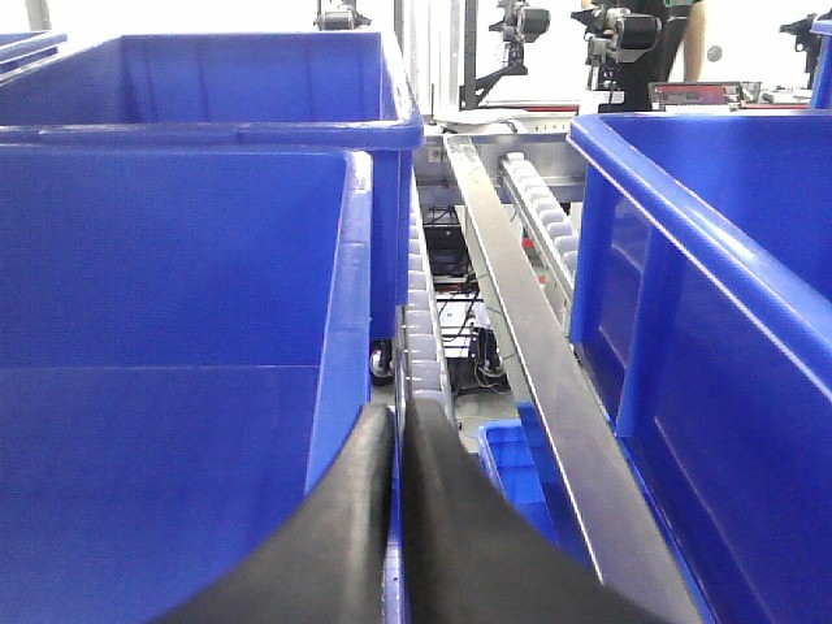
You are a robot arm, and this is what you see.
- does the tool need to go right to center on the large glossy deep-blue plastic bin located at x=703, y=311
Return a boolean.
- True
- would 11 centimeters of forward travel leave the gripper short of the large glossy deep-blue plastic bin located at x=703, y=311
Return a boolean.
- True
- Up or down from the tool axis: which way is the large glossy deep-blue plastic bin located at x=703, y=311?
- Down
